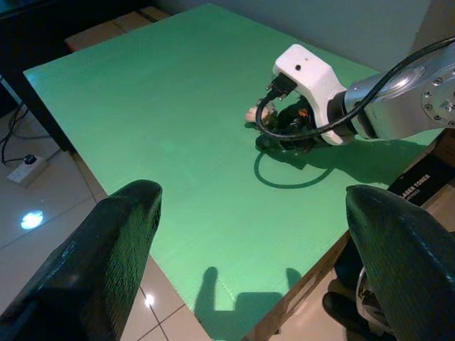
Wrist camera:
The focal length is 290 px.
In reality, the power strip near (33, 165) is 7.4 centimeters wide.
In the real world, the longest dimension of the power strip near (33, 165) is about 11.9 centimeters.
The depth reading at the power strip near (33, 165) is 103.8 centimeters.
